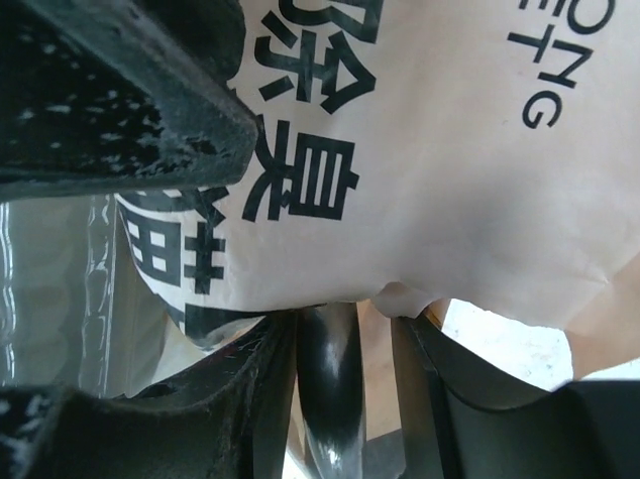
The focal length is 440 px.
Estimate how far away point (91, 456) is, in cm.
3.5
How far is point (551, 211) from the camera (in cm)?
10.0
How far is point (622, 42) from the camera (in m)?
0.087
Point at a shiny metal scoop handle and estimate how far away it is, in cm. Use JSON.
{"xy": [329, 330], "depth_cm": 11.6}
